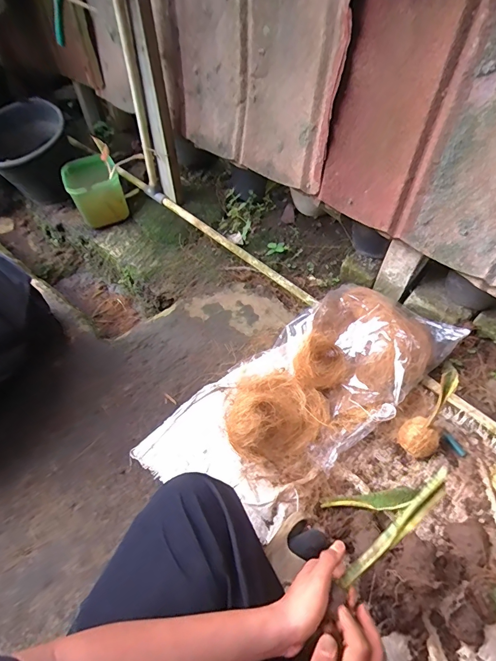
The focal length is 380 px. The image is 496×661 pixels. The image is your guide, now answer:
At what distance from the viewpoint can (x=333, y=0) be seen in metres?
0.61

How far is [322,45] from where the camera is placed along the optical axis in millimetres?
673

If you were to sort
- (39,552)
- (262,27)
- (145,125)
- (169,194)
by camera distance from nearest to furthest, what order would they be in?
1. (39,552)
2. (262,27)
3. (145,125)
4. (169,194)

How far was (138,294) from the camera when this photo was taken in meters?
1.16

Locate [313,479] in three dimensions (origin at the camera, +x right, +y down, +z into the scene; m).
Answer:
(0.127, 0.287, 0.732)

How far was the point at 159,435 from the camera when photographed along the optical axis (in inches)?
31.39

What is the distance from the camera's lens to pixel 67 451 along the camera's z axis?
773 millimetres

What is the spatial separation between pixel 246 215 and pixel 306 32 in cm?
57.7

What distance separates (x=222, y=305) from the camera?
101.5cm

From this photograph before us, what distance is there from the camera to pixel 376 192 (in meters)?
0.77

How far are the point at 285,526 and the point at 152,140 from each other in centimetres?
107.6

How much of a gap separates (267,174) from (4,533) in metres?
0.94

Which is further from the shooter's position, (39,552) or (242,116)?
(242,116)

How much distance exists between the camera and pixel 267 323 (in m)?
0.98

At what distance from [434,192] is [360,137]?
177 millimetres

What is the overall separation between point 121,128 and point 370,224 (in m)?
1.18

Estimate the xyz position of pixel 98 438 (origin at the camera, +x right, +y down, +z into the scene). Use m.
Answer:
(-0.312, 0.225, 0.791)

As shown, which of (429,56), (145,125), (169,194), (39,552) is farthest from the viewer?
(169,194)

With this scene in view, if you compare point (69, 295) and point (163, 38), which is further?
point (69, 295)

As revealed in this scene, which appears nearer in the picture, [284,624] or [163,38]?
[284,624]

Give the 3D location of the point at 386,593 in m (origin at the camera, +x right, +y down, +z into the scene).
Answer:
(0.217, 0.413, 0.595)

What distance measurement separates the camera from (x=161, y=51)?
92.1 cm

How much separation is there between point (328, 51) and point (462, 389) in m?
0.75
